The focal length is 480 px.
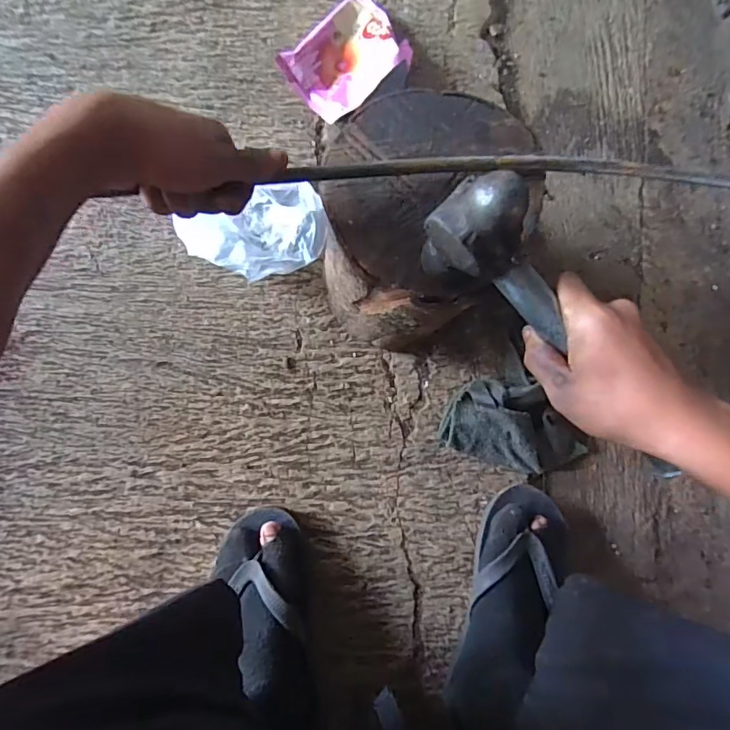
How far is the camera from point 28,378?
1.937 feet

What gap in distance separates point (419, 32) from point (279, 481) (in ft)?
2.024

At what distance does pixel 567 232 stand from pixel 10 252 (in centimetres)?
59.8

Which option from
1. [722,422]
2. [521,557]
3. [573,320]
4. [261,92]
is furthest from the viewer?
[261,92]

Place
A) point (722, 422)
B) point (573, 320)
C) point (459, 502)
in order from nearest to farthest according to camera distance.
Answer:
point (722, 422), point (573, 320), point (459, 502)

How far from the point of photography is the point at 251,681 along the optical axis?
1.518 ft

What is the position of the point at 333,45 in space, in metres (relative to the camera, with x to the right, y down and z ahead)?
(-0.040, -0.412, 0.626)

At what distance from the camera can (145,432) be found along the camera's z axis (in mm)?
585

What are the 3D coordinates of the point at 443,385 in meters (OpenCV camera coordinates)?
(0.097, 0.025, 0.590)

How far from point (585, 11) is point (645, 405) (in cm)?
66.8

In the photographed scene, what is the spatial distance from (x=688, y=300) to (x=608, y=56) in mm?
356

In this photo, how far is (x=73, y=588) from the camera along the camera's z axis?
0.562 meters

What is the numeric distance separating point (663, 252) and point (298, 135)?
50.6 cm

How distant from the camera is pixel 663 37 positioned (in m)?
0.674

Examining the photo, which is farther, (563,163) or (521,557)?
(521,557)

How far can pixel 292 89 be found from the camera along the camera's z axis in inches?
24.83

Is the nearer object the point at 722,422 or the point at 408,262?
the point at 722,422

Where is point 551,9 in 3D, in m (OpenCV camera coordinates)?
(0.263, -0.501, 0.675)

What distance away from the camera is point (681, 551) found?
0.586m

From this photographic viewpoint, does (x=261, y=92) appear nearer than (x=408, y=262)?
No

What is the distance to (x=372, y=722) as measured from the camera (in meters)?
0.457

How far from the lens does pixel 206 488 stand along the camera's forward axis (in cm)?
57.5

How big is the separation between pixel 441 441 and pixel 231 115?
0.494m
